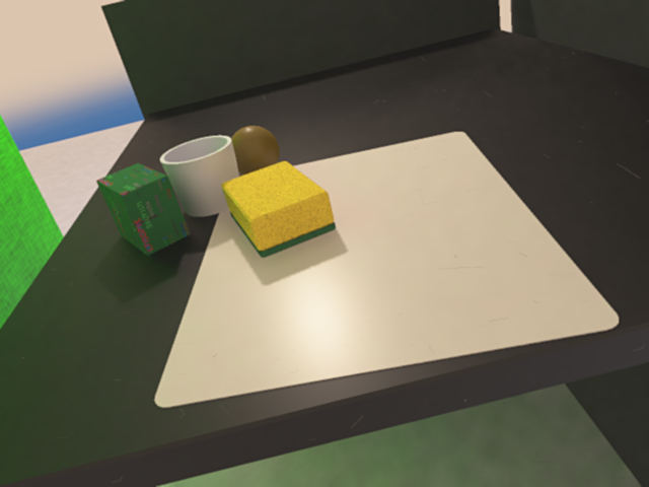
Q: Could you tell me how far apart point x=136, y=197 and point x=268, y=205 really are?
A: approx. 122 mm
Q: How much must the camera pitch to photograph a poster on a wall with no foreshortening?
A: approx. 29 deg
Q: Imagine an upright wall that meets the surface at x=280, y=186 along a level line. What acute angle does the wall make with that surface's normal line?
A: approx. 0 deg
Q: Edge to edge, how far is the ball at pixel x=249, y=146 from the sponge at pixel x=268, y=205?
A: approx. 51 mm
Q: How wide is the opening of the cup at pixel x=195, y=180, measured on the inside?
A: approx. 66 mm
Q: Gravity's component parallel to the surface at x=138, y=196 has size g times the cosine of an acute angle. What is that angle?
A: approx. 0 deg
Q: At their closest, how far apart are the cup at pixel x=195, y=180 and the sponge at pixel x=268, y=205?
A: approx. 15 mm
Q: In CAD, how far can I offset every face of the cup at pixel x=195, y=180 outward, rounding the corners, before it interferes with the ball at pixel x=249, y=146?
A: approx. 7 mm
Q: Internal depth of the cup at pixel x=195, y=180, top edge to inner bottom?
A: approx. 52 mm
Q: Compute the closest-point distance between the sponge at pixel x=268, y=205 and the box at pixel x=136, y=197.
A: approx. 43 mm
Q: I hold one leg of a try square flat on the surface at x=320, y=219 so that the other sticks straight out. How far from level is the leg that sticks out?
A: approx. 1 deg
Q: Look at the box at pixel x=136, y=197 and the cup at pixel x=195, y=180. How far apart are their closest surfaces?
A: approx. 14 mm
